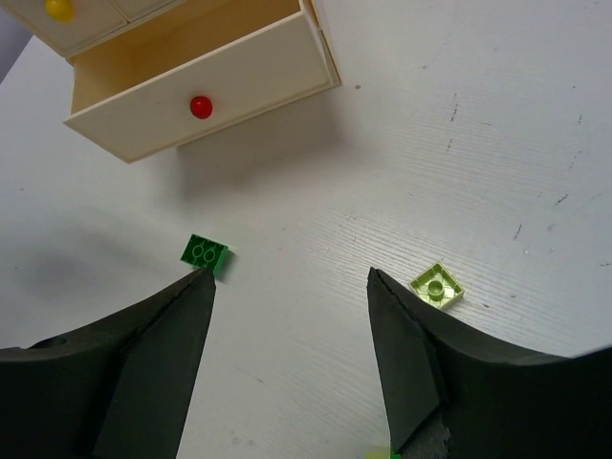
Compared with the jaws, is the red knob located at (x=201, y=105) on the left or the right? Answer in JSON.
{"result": "left"}
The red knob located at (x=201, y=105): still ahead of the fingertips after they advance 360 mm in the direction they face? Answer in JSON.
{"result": false}
